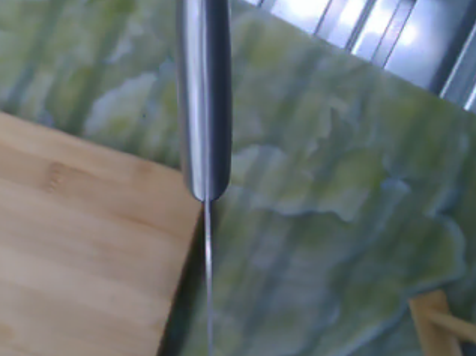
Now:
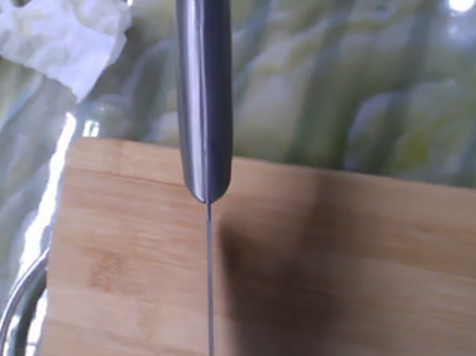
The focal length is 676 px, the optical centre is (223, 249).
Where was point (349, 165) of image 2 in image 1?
out of view
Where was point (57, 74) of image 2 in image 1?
out of view
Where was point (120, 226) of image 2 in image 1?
out of view
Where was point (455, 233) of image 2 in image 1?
out of view
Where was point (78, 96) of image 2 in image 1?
out of view
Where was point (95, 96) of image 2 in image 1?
out of view
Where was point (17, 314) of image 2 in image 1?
out of view
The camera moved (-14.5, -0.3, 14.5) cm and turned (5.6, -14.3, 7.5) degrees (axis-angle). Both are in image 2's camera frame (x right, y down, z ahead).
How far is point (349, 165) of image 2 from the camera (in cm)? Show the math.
In image 1: out of view, so can't triangulate
Estimated depth: about 33.4 cm
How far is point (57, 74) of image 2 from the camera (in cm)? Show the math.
In image 1: out of view, so can't triangulate
Estimated depth: about 37.2 cm
